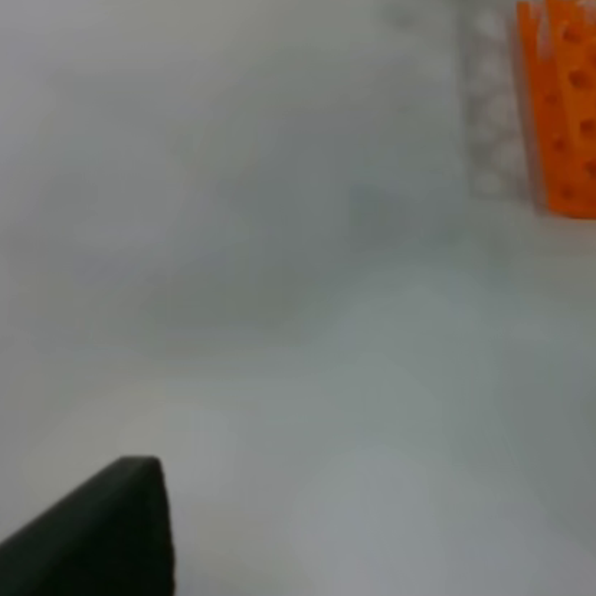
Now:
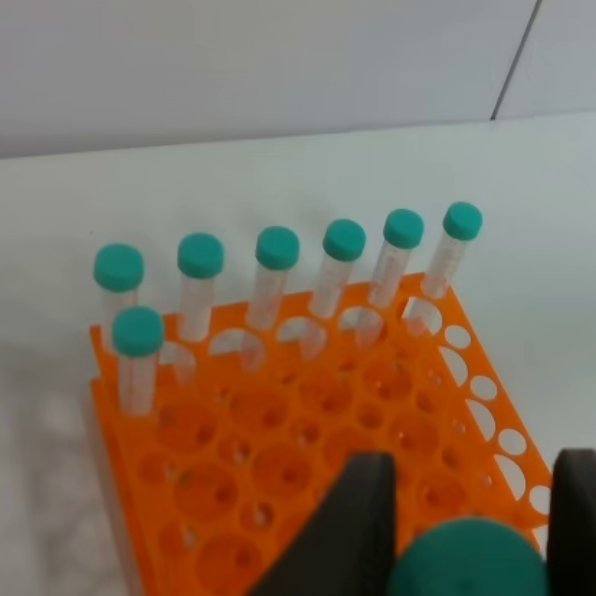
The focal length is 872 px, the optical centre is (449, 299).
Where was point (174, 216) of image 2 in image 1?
out of view
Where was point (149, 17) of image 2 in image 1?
out of view
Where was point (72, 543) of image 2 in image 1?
[488, 106]
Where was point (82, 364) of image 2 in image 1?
out of view
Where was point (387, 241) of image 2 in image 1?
out of view
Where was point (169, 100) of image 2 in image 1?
out of view
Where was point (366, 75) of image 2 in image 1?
out of view
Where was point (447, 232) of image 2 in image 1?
out of view
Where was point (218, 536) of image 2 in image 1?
out of view
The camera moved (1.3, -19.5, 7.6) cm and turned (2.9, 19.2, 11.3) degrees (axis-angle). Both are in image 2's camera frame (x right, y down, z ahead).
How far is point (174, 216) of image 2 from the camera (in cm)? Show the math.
In image 1: out of view, so can't triangulate
Estimated depth ≈ 58.7 cm
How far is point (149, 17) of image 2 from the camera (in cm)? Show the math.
In image 1: out of view, so can't triangulate
Estimated depth ≈ 54.8 cm
